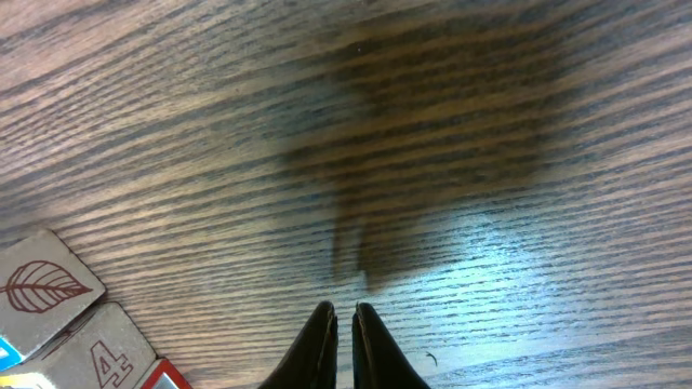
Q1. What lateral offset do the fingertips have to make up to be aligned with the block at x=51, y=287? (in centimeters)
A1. Left 9.6 cm

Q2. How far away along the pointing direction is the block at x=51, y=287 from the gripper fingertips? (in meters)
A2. 0.018 m

